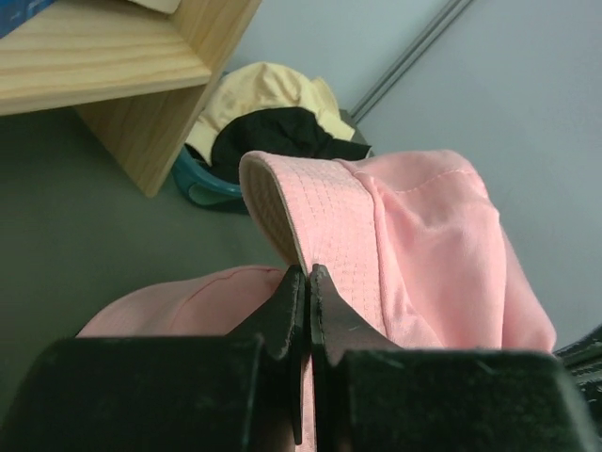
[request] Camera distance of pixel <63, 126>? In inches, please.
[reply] It's 18.5 in away.
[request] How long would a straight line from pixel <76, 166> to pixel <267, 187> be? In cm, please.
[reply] About 39.7 cm.
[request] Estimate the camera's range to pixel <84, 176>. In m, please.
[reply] Somewhere near 0.452 m.
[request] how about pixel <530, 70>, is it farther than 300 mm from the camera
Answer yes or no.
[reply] yes
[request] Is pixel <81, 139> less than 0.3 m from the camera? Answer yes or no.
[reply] no
